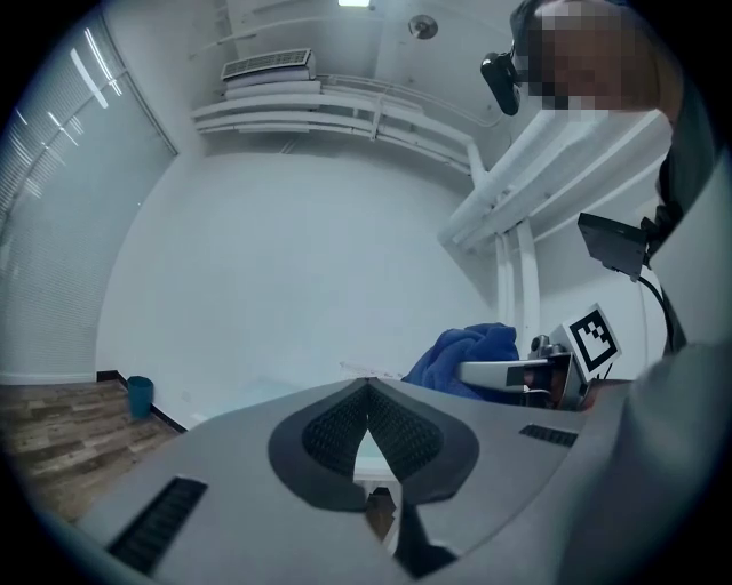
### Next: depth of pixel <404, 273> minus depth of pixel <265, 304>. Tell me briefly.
That's about 17.1 cm.

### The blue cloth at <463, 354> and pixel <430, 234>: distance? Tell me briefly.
Looks like 130.5 cm.

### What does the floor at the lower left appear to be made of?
Wood or wood-look planks

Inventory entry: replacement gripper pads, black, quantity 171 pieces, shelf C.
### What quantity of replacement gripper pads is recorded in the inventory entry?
The inventory entry records 171 pieces.

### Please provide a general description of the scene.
The photo is a wide, fisheye view of a white-walled room with exposed pipes near the ceiling, seen from above a grey gripper with black textured pads. At the right, a person with a blurred face is partly visible, near a second device that bears a black-and-white square marker and is next to a bundle of blue fabric. A bin stands on the floor at the lower left, near a large window or glazed wall with blinds.

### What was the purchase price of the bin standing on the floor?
The price of the bin cannot be determined from the photo.

